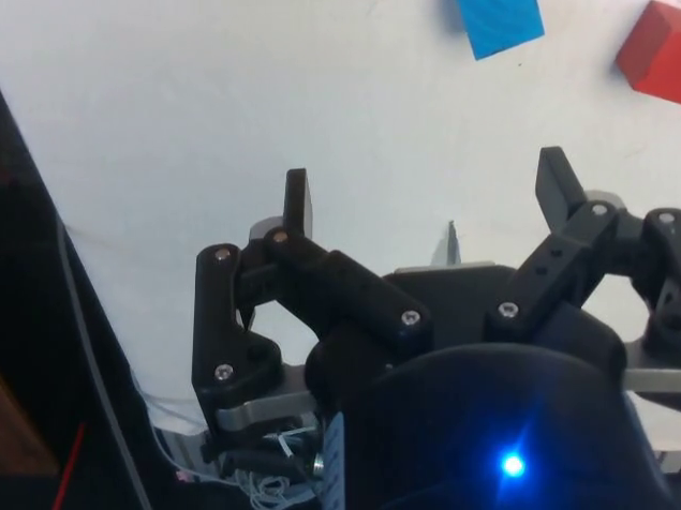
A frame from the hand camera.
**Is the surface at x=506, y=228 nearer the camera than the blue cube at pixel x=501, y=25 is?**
No.

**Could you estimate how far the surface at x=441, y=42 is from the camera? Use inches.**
Its depth is about 20.0 inches.

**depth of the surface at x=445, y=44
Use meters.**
Estimated at 0.508 meters.

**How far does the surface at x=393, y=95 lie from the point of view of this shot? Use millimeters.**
Somewhere near 540 millimeters.

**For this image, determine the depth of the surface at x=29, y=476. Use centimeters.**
The surface at x=29, y=476 sits about 110.7 centimeters away.

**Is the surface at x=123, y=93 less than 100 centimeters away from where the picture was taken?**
Yes.

